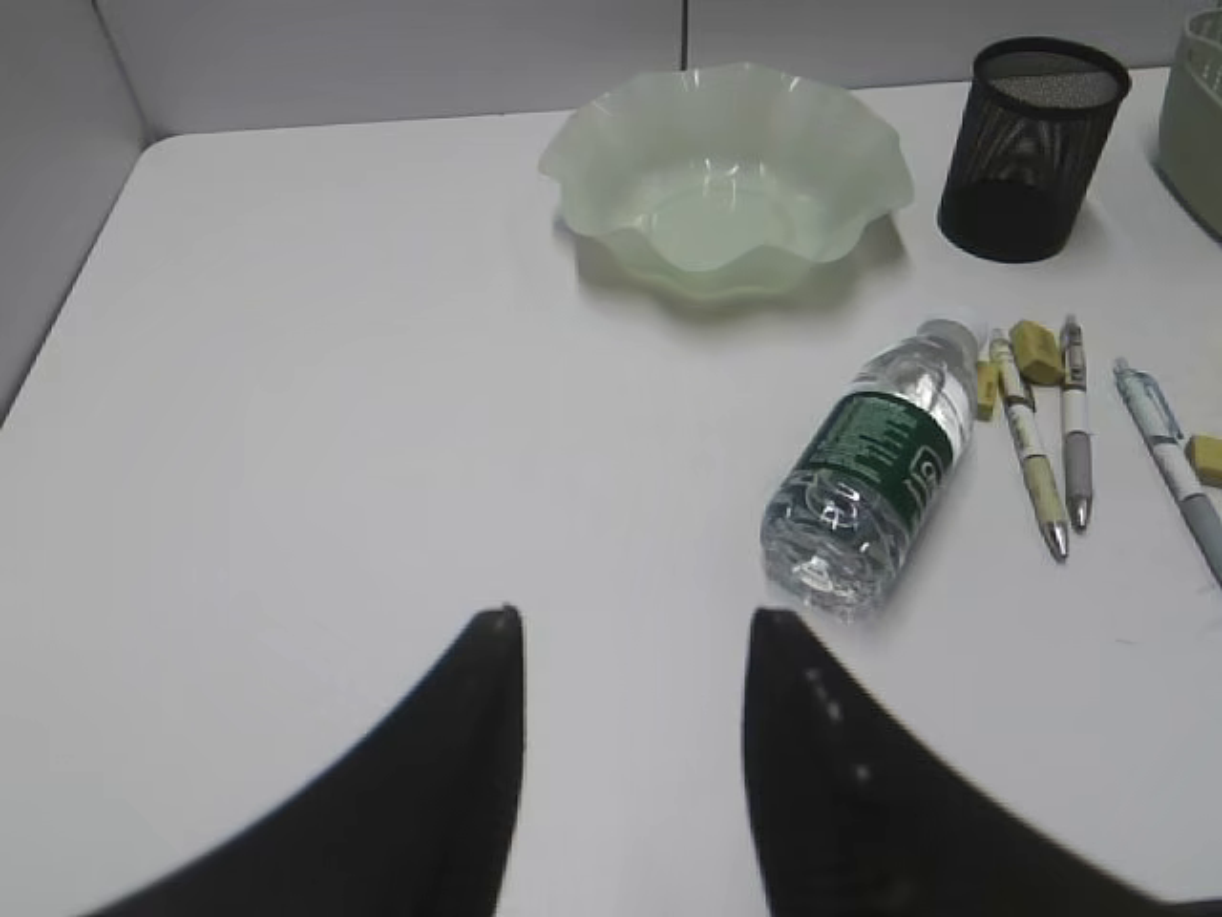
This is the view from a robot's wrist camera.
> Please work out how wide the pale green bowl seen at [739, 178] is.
20.1 cm
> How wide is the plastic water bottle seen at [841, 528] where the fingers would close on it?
5.6 cm
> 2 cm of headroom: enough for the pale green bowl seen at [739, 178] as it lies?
Nope
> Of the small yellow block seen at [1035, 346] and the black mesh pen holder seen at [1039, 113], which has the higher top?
The black mesh pen holder
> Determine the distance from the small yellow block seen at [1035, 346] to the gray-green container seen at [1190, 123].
20.8 cm
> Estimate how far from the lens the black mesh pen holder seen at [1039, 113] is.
49.7 cm
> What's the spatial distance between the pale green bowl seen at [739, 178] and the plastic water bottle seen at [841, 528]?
32.3 cm
